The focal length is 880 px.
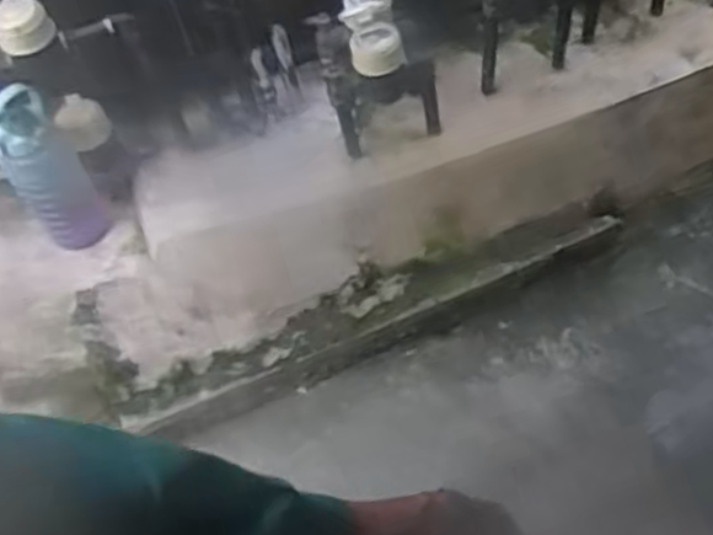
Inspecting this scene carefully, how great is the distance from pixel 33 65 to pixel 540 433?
3.637ft

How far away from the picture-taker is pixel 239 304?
1.631 m

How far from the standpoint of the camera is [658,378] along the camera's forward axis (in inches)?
65.27

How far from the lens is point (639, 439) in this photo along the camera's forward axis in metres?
1.611

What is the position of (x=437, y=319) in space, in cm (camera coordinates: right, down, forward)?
(16.3, 10.4, 176.2)

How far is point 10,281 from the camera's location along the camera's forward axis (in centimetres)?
170.1

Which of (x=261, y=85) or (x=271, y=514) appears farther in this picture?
(x=261, y=85)

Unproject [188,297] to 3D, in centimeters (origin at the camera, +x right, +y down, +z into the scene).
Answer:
(-29.9, 5.3, 163.2)

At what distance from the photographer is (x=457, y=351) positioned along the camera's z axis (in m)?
1.764

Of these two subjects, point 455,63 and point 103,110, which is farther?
point 455,63

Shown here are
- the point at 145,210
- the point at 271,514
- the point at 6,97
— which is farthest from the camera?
the point at 145,210

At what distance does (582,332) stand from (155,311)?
822 mm

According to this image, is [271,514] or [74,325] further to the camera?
[74,325]

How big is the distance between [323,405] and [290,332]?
16.1 centimetres

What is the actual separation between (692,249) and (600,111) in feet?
1.189

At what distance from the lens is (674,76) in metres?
1.708

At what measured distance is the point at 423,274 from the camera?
1.731m

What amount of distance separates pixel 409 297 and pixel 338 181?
272 mm

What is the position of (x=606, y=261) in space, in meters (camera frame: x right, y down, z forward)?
(0.516, -0.013, 1.767)

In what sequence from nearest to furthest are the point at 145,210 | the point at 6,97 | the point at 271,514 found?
the point at 271,514 < the point at 6,97 < the point at 145,210

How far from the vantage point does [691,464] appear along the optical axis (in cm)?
155.7

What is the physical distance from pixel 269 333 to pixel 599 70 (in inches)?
32.91

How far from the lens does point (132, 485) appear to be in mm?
479
